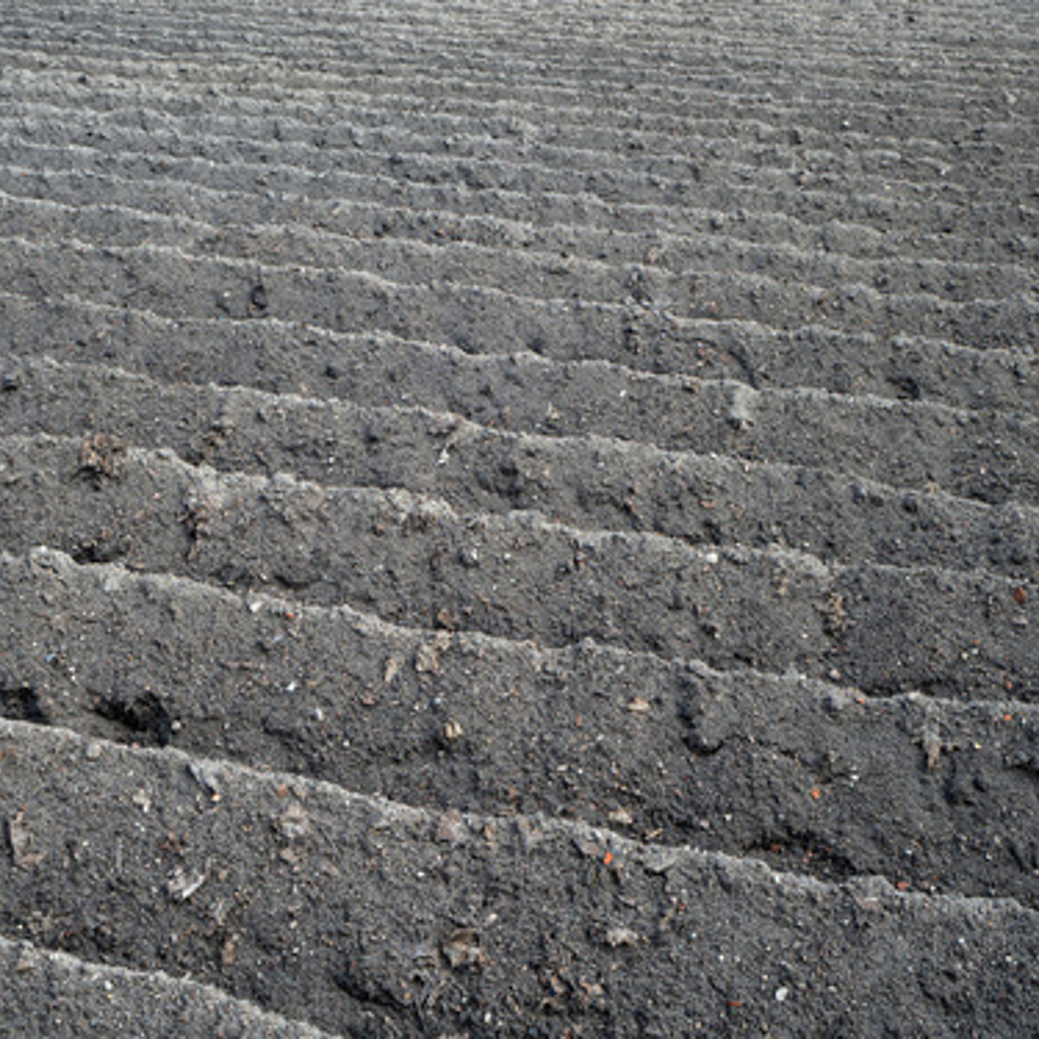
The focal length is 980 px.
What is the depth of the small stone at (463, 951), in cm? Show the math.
Endpoints: (441, 950), (484, 950)
True span ≈ 6.8 cm
Apparent span = 484 − 441 = 43 px
Distance from the camera = focal length × true span ÷ apparent span = 980 × 6.8 ÷ 43 = 155.0 cm
